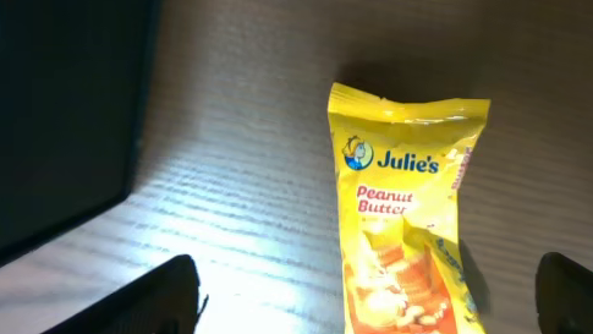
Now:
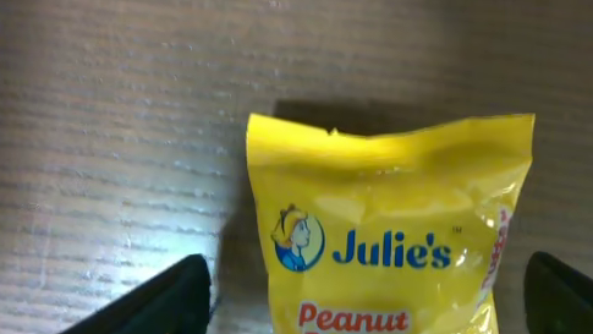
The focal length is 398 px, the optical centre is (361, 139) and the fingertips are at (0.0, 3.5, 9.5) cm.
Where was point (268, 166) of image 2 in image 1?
[342, 113]
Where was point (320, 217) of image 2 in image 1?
[371, 142]
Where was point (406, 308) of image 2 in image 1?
[413, 191]
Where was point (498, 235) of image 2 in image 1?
[463, 160]
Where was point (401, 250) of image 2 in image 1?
[413, 162]
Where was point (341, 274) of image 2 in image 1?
[381, 172]
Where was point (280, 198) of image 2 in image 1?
[348, 131]
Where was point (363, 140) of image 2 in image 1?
[398, 104]
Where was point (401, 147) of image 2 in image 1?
[417, 111]
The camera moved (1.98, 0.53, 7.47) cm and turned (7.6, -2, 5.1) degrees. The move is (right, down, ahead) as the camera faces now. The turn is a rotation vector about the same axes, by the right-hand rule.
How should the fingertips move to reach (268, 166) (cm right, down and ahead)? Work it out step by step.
In image 1: (342, 113)
Lens distortion: small
With the camera's turn undone = (342, 113) rotated by (-7.6, 2, -5.1) degrees = (356, 167)
Parallax in x = 356 - 268 = 88 px
Pixels from centre = 356 - 361 = -5 px
Depth = (focal length × move right - pixels from centre × move ahead) / parallax = (398 × 1.98 - (-5) × 7.47) / 88 = (788.04 - (-37.35)) / 88 = 825.39 / 88 = 9.4 cm
Right of the camera = (x - centre x) × depth / focal length = (268 - 361) × 9.4 / 398 = -2.2 cm
Down from the camera = (y - centre y) × depth / focal length = (166 - 139) × 9.4 / 398 = 0.6 cm
From the fingertips = (right, down, depth) - fingertips = (-2.2, 0.6, 9.4) - (0.0, 3.5, 9.5) = (-2.2, -2.9, -0.1) cm
Between the fingers? no
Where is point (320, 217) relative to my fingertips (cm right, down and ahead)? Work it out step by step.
In image 1: (371, 142)
Lens distortion: small
With the camera's turn undone = (371, 142) rotated by (-7.6, 2, -5.1) degrees = (388, 194)
Parallax in x = 388 - 320 = 68 px
Pixels from centre = 388 - 361 = 27 px
Depth = (focal length × move right - pixels from centre × move ahead) / parallax = (398 × 1.98 - 27 × 7.47) / 68 = (788.04 - 201.69) / 68 = 586.35 / 68 = 8.6 cm
Right of the camera = (x - centre x) × depth / focal length = (320 - 361) × 8.6 / 398 = -0.9 cm
Down from the camera = (y - centre y) × depth / focal length = (217 - 139) × 8.6 / 398 = 1.7 cm
From the fingertips = (right, down, depth) - fingertips = (-0.9, 1.7, 8.6) - (0.0, 3.5, 9.5) = (-0.9, -1.8, -0.9) cm
Between the fingers? no
